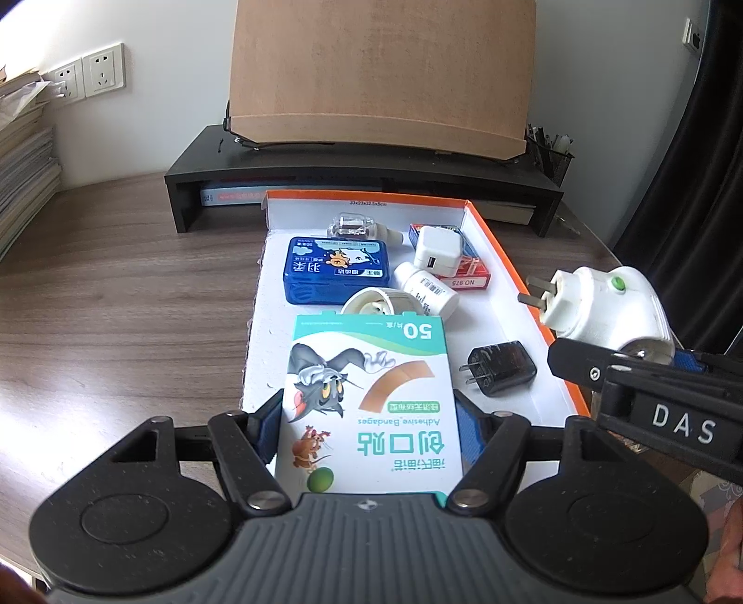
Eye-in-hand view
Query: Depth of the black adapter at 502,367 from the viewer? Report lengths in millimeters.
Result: 247 mm
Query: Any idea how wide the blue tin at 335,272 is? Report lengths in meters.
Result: 0.088 m
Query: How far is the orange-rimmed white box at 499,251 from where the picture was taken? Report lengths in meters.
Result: 0.312 m
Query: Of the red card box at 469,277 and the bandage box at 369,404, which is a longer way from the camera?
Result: the red card box
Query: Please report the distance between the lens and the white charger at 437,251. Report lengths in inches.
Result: 11.7 in
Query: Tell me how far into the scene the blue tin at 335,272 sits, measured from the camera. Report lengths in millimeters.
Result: 282 mm
